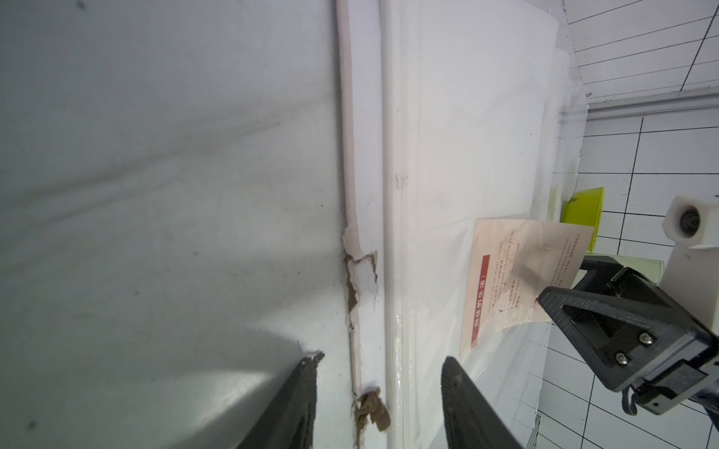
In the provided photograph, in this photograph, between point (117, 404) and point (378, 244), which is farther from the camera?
point (378, 244)

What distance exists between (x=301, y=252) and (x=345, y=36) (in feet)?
0.23

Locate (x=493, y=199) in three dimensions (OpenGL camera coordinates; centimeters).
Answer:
(9.2, 1.8, -19.0)

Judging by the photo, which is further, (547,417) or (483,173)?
(547,417)

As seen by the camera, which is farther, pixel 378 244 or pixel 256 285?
pixel 378 244

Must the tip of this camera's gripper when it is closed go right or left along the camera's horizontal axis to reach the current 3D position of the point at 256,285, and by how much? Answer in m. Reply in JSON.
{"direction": "left", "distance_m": 0.035}

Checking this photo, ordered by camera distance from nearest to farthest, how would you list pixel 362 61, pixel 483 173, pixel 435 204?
pixel 362 61 → pixel 435 204 → pixel 483 173

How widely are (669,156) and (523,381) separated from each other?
0.52m

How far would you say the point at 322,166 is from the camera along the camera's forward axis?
3.45 inches

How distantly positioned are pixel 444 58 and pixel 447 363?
12.5cm

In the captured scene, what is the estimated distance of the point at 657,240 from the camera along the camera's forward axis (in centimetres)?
52.0

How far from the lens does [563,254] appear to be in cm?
21.9

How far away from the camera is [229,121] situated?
0.07m

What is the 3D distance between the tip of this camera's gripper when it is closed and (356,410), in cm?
4.2

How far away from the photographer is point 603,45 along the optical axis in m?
0.37

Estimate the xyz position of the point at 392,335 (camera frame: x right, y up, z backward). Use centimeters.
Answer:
(1.1, -5.3, -13.0)

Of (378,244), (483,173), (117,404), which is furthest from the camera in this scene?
(483,173)

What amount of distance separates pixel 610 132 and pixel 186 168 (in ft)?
2.62

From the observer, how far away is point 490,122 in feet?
0.53

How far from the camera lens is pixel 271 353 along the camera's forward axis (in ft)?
0.28

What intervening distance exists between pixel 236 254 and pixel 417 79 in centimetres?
9.7

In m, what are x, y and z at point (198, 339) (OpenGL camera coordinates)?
(-0.047, -0.029, -0.068)

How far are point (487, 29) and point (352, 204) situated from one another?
132 mm

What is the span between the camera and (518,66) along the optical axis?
18.5 centimetres

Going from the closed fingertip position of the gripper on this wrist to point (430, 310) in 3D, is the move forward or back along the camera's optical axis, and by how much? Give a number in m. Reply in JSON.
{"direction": "forward", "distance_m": 0.056}

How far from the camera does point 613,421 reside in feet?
1.81

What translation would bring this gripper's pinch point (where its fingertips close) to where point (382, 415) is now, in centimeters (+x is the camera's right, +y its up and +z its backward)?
(0.6, -4.1, -3.4)
